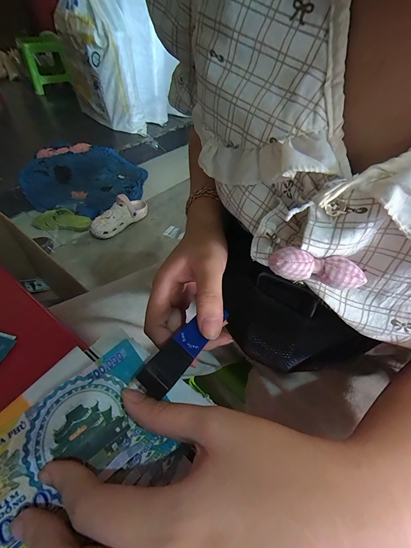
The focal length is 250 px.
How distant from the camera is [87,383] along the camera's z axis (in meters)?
0.164

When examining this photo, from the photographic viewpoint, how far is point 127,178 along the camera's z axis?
1274 mm

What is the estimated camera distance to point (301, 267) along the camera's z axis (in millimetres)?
151

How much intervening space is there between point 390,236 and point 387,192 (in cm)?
3.7

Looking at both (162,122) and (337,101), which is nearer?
(337,101)

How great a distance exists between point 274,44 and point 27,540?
279 millimetres

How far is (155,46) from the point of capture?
1245 mm

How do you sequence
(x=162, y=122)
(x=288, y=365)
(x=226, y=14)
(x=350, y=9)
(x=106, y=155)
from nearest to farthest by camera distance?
(x=350, y=9) → (x=226, y=14) → (x=288, y=365) → (x=106, y=155) → (x=162, y=122)

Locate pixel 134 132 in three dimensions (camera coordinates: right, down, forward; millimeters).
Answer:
(-383, -770, 1369)

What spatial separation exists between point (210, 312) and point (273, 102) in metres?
0.141

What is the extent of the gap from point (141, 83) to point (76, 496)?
1.593 meters

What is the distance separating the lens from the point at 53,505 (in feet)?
0.435

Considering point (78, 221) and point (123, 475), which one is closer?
point (123, 475)

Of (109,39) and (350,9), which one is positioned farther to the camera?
(109,39)

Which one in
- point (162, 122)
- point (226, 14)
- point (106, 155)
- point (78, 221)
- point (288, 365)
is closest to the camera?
point (226, 14)

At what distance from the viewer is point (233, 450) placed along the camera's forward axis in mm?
114

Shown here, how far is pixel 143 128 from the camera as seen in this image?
1386mm

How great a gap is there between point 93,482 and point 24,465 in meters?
0.058

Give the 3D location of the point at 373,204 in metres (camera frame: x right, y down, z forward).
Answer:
(0.091, -0.038, 0.136)

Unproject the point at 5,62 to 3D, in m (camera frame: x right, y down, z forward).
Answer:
(-1.460, -1.543, 1.843)

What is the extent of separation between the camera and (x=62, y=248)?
95.2cm

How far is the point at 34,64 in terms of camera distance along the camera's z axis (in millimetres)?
1534

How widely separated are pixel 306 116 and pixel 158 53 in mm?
1537
